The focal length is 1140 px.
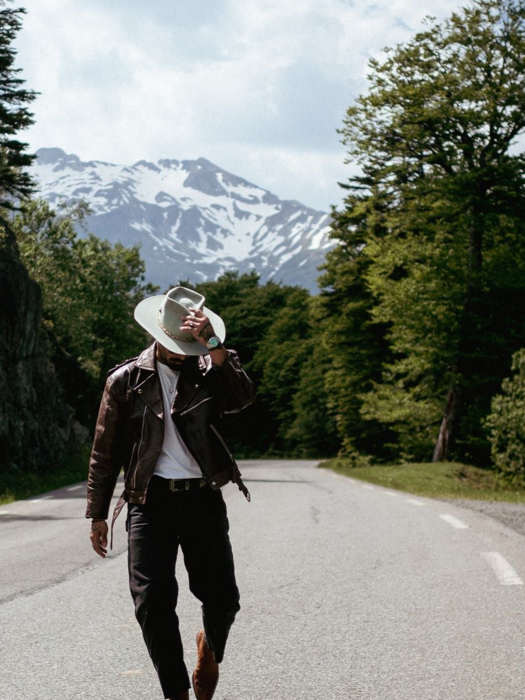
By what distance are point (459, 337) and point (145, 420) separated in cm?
3011

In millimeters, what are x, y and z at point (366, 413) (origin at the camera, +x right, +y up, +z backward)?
(3705, -2266, -40795)

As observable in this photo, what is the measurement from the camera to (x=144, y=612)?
195 inches

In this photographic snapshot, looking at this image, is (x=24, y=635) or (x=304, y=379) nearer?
(x=24, y=635)

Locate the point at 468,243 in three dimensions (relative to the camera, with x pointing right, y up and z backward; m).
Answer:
(6.24, 3.22, -34.38)

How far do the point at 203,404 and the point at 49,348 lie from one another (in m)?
38.4

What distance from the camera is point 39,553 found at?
476 inches

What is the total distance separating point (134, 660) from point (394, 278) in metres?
40.9

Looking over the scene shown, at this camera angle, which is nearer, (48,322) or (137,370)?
(137,370)

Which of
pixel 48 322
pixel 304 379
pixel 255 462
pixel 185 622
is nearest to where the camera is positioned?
pixel 185 622

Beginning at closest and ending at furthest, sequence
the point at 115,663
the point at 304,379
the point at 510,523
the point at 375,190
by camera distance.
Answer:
the point at 115,663 → the point at 510,523 → the point at 375,190 → the point at 304,379

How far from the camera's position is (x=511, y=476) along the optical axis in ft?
85.7

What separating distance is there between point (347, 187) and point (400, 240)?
76.5 feet

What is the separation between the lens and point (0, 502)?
2287 centimetres

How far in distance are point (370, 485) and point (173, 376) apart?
23.8 m

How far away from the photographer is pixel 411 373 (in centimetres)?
3749

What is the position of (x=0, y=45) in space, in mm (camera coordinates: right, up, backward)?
(-10642, 12376, -45461)

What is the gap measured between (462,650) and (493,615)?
1160 millimetres

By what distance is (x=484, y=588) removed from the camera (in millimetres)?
8743

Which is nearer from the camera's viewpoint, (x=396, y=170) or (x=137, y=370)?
(x=137, y=370)

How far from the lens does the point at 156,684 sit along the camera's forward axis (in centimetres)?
577

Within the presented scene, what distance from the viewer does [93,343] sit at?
60.5 meters

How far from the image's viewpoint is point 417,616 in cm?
748
